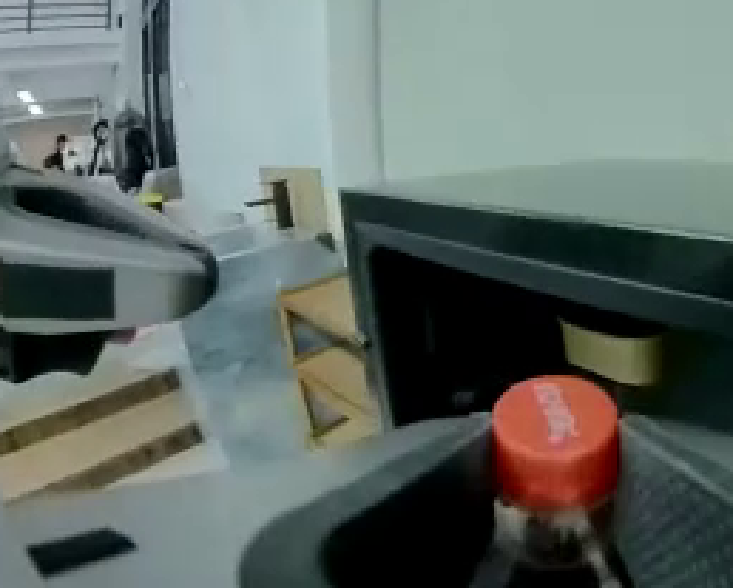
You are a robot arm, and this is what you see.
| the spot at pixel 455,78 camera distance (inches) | 45.2 |
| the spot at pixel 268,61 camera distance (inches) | 67.4 |
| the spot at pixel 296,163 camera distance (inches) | 66.0 |
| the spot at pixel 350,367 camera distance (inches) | 55.5 |
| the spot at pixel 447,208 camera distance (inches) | 8.4 |
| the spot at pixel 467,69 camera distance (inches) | 43.5 |
